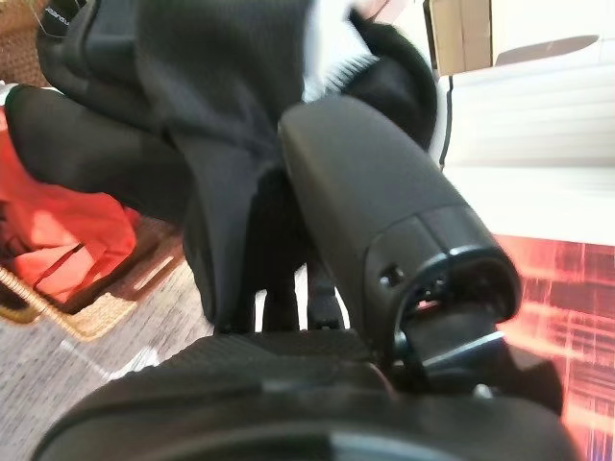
The picture puts the spot at <92, 236> at a depth of 43.2 centimetres.
The picture puts the spot at <484, 204> at a depth of 247.3 centimetres.
The picture puts the spot at <53, 256> at a depth of 41.2 centimetres.
The picture puts the spot at <508, 59> at a depth of 242.6 centimetres.
The picture puts the red cloth seen at <58, 239> at a depth of 40.9 centimetres.
The picture puts the spot at <42, 325> at a depth of 60.1 centimetres.
Relative to the camera, the spot at <106, 371> sits at a depth of 73.3 centimetres.
